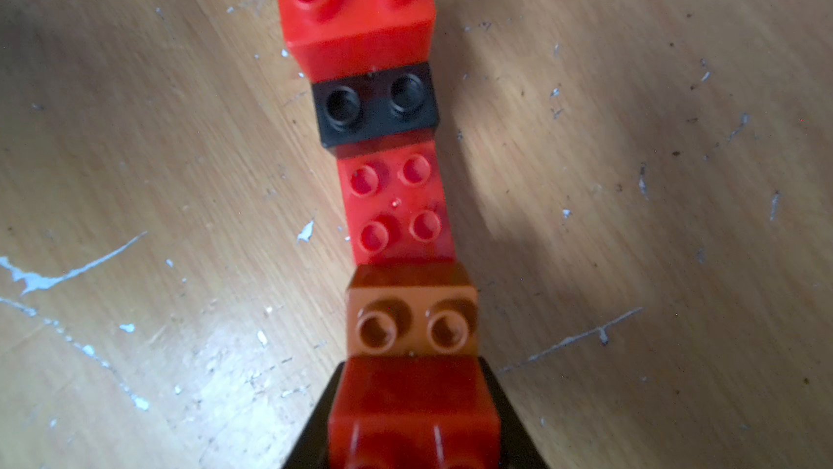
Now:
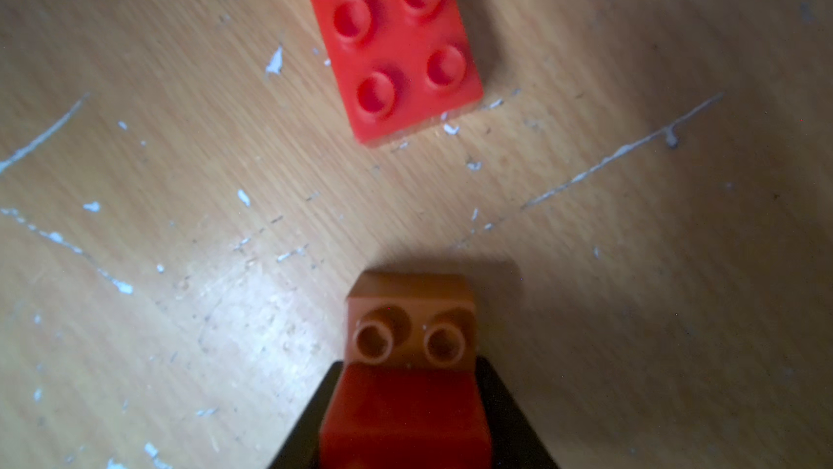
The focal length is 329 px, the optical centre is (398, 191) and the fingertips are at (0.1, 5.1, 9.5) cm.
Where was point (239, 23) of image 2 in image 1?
[282, 197]
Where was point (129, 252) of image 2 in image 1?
[152, 372]
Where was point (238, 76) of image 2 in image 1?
[274, 238]
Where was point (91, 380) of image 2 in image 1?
out of view
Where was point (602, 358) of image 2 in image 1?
out of view
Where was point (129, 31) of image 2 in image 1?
[190, 188]
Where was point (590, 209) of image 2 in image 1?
[539, 385]
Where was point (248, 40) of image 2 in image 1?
[287, 211]
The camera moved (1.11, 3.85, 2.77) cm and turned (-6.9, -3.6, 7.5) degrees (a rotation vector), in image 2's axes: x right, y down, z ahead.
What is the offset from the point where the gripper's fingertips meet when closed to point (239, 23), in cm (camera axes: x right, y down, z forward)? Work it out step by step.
In image 1: (282, 197)
Lens distortion: small
With the camera's turn undone = (282, 197) rotated by (6.9, 3.6, -7.5) degrees = (304, 171)
Shift in y = 171 - 23 = 148 px
Pixels from centre = 171 - 191 = -20 px
Depth = (focal length × move down - pixels from centre × move ahead) / shift = (329 × 3.85 - (-20) × 2.77) / 148 = (1266.65 - (-55.4)) / 148 = 1322.05 / 148 = 8.9 cm
Right of the camera ≈ -4.4 cm
Down from the camera ≈ -4.3 cm
Offset = (right, down, depth) - fingertips = (-4.4, -4.3, 8.9) - (0.1, 5.1, 9.5) = (-4.5, -9.4, -0.6) cm
Would the fingertips close on that exact spot? no
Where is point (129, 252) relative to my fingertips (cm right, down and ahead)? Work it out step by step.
In image 1: (152, 372)
Lens distortion: small, but non-square pixels can throw off triangulation
Depth by eye ≈ 10.2 cm
Right of the camera = (x - centre x) × depth / focal length = (129 - 398) × 10.2 / 329 = -8.3 cm
Down from the camera = (y - centre y) × depth / focal length = (252 - 191) × 10.2 / 329 = 1.9 cm
Offset = (right, down, depth) - fingertips = (-8.3, 1.9, 10.2) - (0.1, 5.1, 9.5) = (-8.4, -3.2, 0.7) cm
Would the fingertips close on that exact spot? no
